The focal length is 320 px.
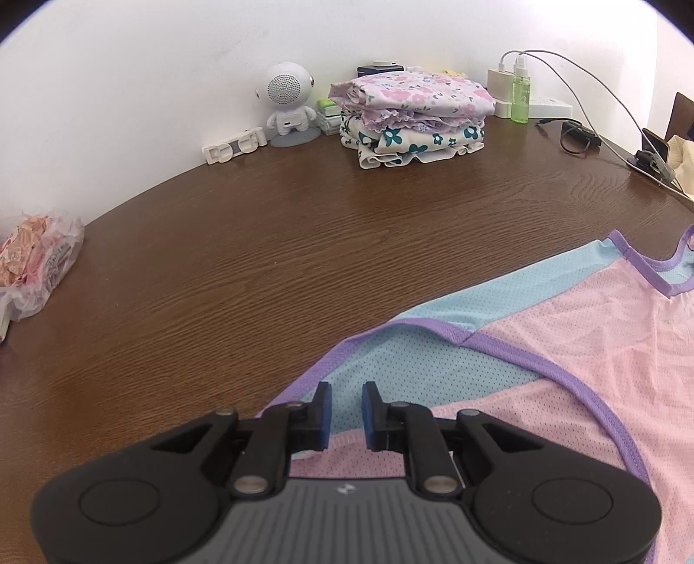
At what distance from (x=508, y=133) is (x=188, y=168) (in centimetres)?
52.3

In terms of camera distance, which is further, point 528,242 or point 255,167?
point 255,167

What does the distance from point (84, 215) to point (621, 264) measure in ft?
2.52

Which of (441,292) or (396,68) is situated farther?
(396,68)

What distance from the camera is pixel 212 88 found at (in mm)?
387

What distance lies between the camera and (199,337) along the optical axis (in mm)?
218

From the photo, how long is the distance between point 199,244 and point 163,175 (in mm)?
281

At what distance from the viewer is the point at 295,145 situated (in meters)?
0.43

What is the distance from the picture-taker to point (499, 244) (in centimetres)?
23.8

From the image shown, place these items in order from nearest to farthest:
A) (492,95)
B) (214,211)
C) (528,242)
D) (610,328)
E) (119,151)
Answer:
(610,328) → (528,242) → (214,211) → (119,151) → (492,95)

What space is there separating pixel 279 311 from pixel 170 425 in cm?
10.9

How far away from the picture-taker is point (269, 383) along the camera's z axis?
0.19m

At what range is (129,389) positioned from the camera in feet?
0.64

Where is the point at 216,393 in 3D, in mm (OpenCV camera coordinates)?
(-82, 51, 187)

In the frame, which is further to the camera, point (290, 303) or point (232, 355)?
point (290, 303)

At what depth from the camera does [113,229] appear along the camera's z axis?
377 mm

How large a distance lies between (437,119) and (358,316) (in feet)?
0.84

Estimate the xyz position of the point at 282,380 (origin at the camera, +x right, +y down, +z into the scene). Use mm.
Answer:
(-39, 41, 188)

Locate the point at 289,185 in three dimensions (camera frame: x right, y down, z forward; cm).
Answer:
(-6.7, -14.5, 34.7)

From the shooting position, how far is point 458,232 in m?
0.25

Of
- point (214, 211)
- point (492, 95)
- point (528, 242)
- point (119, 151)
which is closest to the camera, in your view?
point (528, 242)

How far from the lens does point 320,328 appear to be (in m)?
0.21

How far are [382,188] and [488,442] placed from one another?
0.943ft
